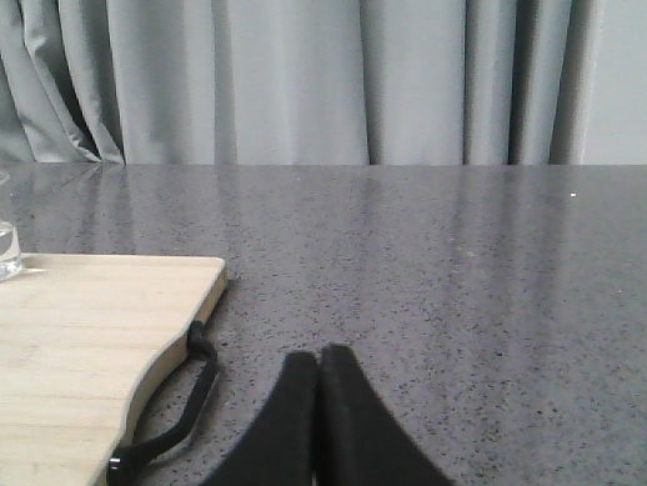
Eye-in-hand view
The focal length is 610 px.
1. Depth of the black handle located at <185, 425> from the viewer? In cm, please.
about 25.9 centimeters
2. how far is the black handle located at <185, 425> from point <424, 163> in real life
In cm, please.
about 52.4 centimeters
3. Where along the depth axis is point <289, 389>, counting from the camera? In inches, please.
about 3.8 inches
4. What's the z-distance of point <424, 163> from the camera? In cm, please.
about 72.2 centimeters
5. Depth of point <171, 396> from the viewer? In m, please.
about 0.296 meters
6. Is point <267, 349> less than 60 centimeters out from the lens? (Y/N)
Y
